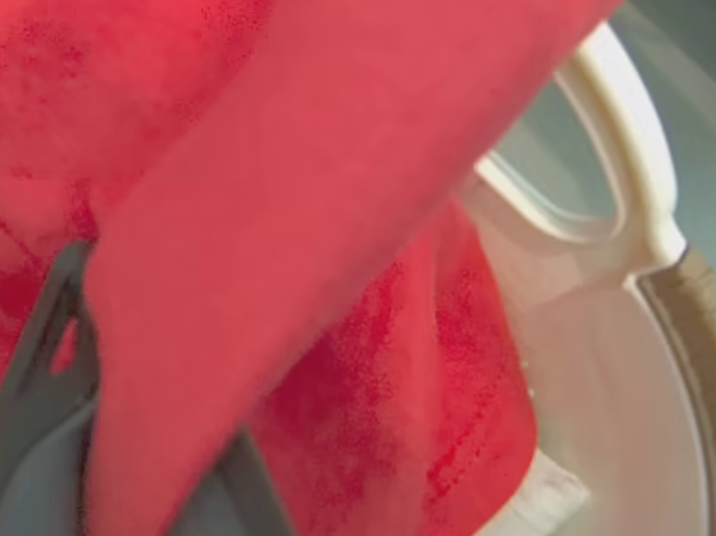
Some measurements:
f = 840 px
Prompt: Quick one: depth of the spot at pixel (639, 328), in inches? Tell me briefly.
Response: Somewhere near 7.3 inches.

Prompt: Nearer to camera: the spot at pixel (481, 454), or the spot at pixel (616, 103)? Tell me briefly.
Response: The spot at pixel (616, 103), it seems.

Prompt: How far does the spot at pixel (605, 244) lie from the point of view of this shot, in inches? Tell me briefly.
Response: 7.0 inches.

Prompt: Give me the direct distance from the spot at pixel (616, 103) to the spot at pixel (639, 328). [inches] Tell me briefly.
Response: Just about 2.0 inches.

Prompt: Give the 3D distance separating the spot at pixel (605, 244) and the spot at pixel (614, 483). [inches] Tell me briefly.
Response: ~2.1 inches

Prompt: Along the viewing direction, how far away is the spot at pixel (5, 16), in inches? Tell me briefly.
Response: Its depth is about 3.8 inches.

Prompt: What is the depth value of the spot at pixel (532, 372), in inches? Tell me briefly.
Response: The depth is 8.0 inches.

Prompt: distance from camera to the spot at pixel (614, 483), in inches? Tell me briefly.
Response: 7.8 inches.

